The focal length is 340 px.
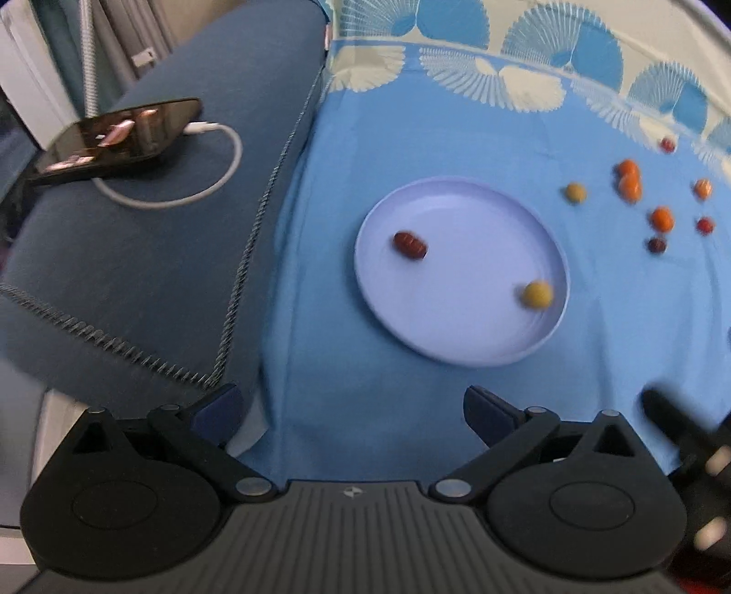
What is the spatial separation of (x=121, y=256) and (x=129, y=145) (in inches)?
3.24

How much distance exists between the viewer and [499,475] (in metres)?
0.063

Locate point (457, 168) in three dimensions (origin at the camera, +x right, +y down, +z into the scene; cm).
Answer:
(12.2, -16.5, 37.5)

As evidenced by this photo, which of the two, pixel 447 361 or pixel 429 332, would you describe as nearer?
pixel 447 361

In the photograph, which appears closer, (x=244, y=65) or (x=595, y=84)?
(x=244, y=65)

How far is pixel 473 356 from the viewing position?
0.262 m

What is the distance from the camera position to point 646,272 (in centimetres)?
29.2

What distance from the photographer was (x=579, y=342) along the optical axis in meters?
0.265

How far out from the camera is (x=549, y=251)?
0.959 feet

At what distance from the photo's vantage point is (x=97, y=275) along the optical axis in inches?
6.17

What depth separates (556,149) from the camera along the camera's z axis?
38.5cm

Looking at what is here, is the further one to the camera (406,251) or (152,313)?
(406,251)

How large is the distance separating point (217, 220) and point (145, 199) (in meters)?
0.062

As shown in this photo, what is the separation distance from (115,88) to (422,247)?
30.36 inches

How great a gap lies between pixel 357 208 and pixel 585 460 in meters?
0.323

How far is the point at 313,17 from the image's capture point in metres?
0.401

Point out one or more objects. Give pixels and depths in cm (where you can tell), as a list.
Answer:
- dark red wrinkly date [410,245]: 29.9 cm
- blue cloth [411,137]: 40.4 cm
- small yellow-green round fruit [537,295]: 26.9 cm
- white cable [219,187]
- round pale purple plate [462,347]: 27.1 cm
- black phone [119,140]: 18.0 cm

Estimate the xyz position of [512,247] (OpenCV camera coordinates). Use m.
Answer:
(0.156, -0.057, 0.310)
